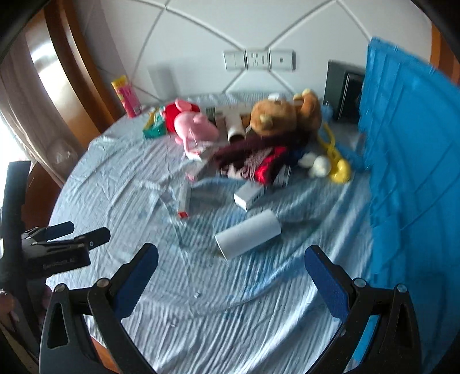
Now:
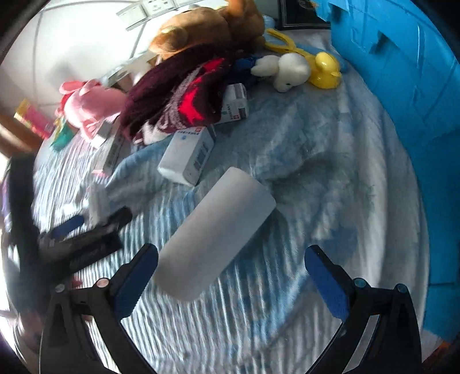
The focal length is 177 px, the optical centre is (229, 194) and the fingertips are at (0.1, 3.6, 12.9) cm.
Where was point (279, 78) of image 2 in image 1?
[311, 170]
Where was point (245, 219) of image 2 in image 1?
[263, 234]
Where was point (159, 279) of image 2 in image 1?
[209, 245]
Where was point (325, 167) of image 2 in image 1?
[312, 226]
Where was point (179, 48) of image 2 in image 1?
[265, 132]
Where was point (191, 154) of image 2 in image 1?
[252, 195]
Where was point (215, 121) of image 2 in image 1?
[269, 184]
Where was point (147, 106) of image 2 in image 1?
[235, 155]
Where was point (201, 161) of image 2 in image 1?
[255, 200]
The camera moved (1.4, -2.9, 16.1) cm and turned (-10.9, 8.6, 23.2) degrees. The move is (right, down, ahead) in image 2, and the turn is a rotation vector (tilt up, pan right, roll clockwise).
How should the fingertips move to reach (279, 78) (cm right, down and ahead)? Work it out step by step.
Match in image 1: (311, 170)
Lens distortion: too large to triangulate
Depth: about 16.6 cm
Right of the camera: about 5.8 cm
Down from the camera: about -13.4 cm
From the fingertips = (right, down, depth) - fingertips = (5.8, -13.4, 16.6) - (0.1, 3.6, 12.9) = (5.7, -17.0, 3.7) cm
Between the fingers? no
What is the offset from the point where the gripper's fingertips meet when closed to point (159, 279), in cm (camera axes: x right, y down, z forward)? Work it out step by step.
Match in image 1: (209, 245)
Lens distortion: too large to triangulate
Depth: about 10.9 cm
Right of the camera: about -5.0 cm
Down from the camera: about 6.0 cm
From the fingertips = (right, down, depth) - fingertips = (-5.0, 6.0, 10.9) - (0.1, 3.6, 12.9) = (-5.1, 2.4, -2.0) cm
Between the fingers? no
